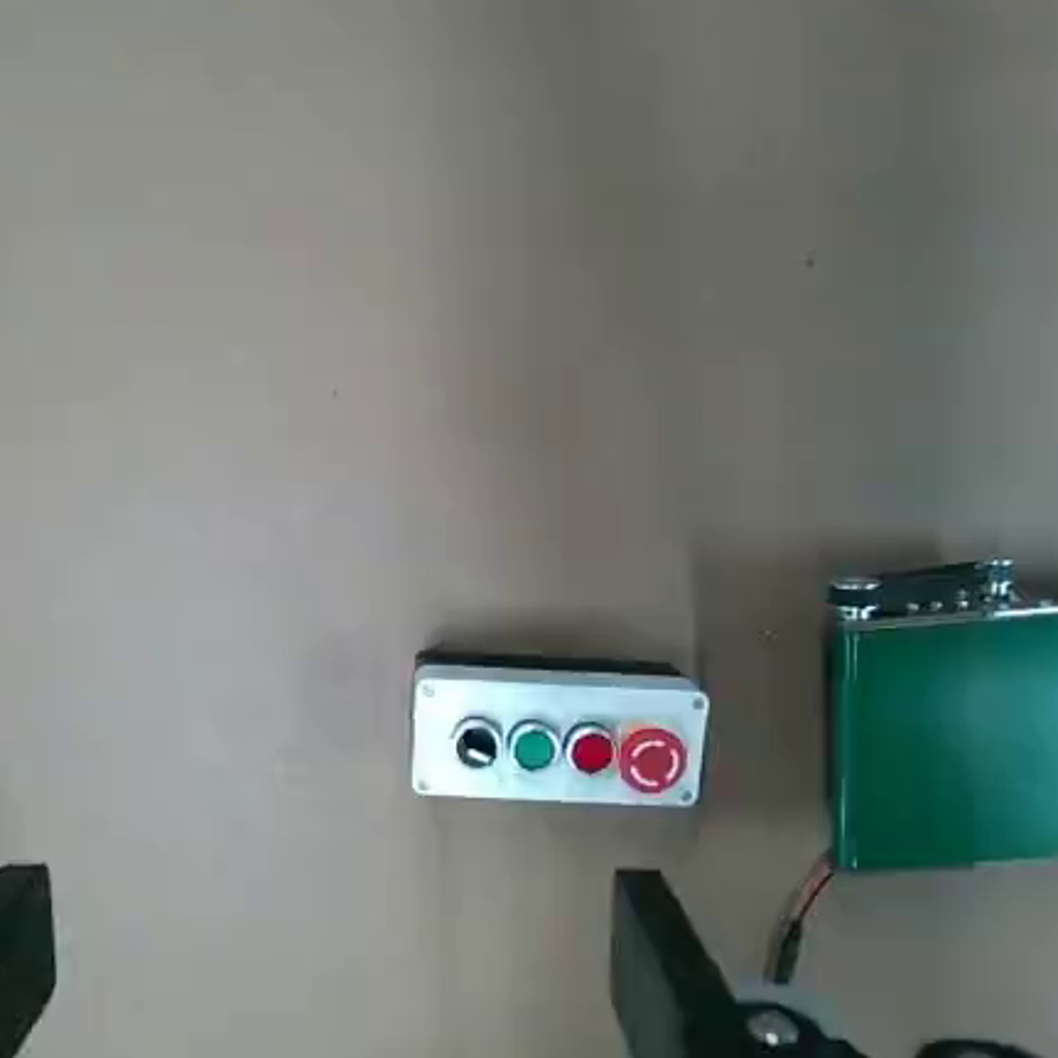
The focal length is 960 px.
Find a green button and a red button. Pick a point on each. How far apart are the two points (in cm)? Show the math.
Green button: at (536, 747), depth: about 54.6 cm
Red button: at (656, 764), depth: about 53.7 cm
Gap in the image plane: about 6.7 cm
Depth gap = 54.6 - 53.7 = 0.9 cm
Total distance = sqrt(gap in the image plane^2 + depth gap^2) = sqrt(6.7^2 + 0.9^2) = 6.8 cm
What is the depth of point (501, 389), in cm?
58.9
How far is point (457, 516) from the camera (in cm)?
60.2
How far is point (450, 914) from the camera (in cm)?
64.4
